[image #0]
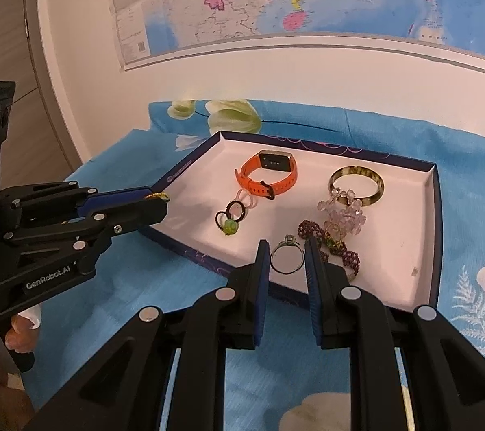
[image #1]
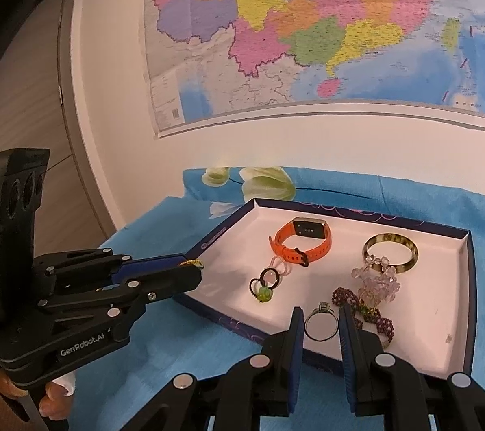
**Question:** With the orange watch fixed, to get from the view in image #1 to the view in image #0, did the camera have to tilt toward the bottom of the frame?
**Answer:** Yes

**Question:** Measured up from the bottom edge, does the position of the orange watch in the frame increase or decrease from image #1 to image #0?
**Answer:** Increase

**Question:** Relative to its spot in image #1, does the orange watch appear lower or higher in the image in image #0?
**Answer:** Higher

